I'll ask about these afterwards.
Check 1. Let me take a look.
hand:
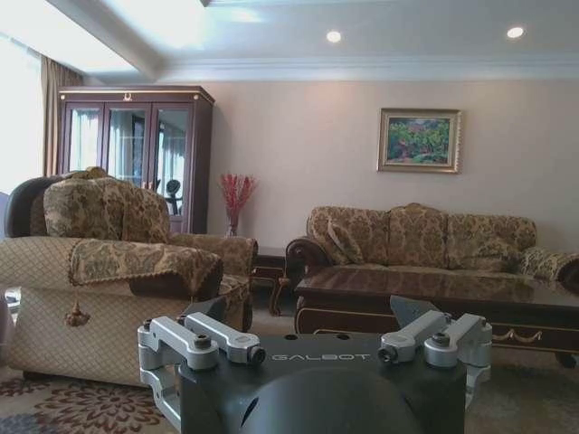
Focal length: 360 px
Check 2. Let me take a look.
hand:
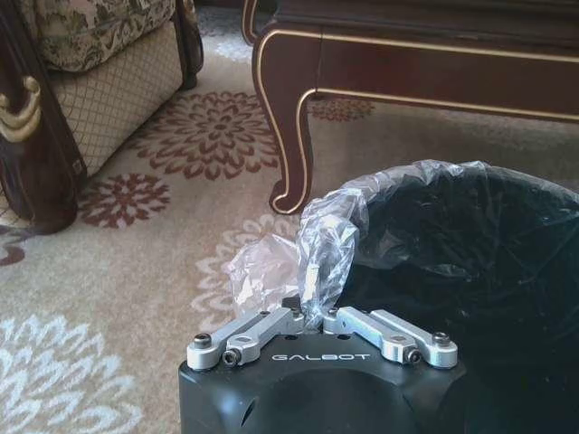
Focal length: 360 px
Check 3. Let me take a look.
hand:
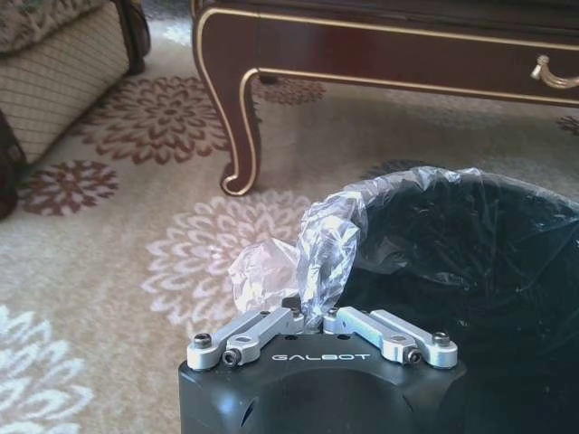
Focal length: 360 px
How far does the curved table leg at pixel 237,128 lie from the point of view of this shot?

Around 0.76 m.

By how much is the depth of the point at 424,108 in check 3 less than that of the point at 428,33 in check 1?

1.83 m.

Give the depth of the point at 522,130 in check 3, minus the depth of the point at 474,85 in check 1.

-2.30 m.

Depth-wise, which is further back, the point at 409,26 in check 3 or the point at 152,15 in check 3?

The point at 152,15 in check 3.

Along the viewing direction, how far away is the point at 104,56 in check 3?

Around 1.10 m.

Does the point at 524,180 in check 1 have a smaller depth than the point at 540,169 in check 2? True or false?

False.

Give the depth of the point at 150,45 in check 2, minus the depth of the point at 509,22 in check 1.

-1.89 m.

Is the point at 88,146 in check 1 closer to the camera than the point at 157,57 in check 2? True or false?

False.

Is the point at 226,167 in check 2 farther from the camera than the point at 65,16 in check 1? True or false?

False.

